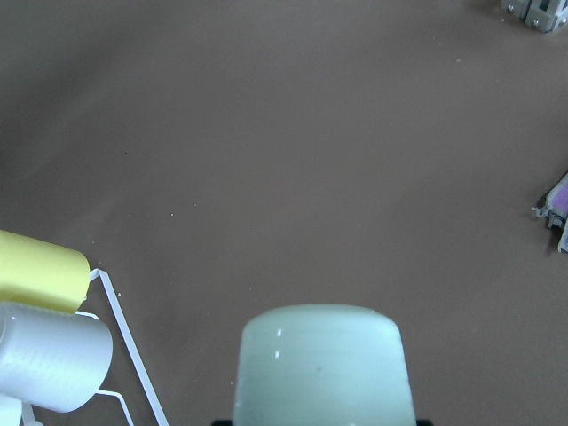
- the point at (280, 46) z distance from camera: 54.3 centimeters
- the point at (267, 102) z distance from camera: 51.1 centimeters
- the point at (13, 358) z distance from camera: 27.4 centimeters
- the point at (422, 21) z distance from camera: 49.9 centimeters
- the point at (505, 131) z distance from camera: 41.7 centimeters
- the point at (231, 376) z distance from camera: 38.8 centimeters
- the point at (417, 390) distance from viewpoint: 34.5 centimeters
- distance from the point at (505, 131) to the point at (280, 46): 29.7 centimeters
